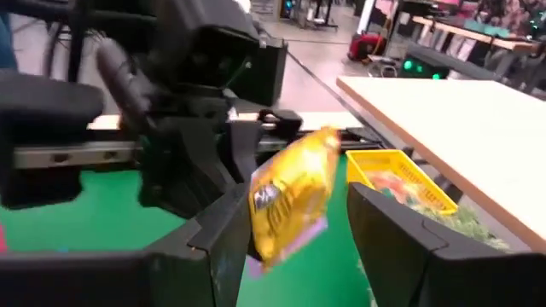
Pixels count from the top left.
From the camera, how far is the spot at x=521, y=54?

about 222.8 cm

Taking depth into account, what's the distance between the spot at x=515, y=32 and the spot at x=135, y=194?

about 320.4 cm

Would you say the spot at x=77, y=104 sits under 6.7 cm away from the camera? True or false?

false

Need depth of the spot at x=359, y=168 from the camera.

about 44.4 cm

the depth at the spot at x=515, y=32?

about 236.0 cm

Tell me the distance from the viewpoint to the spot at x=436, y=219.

about 26.7 cm

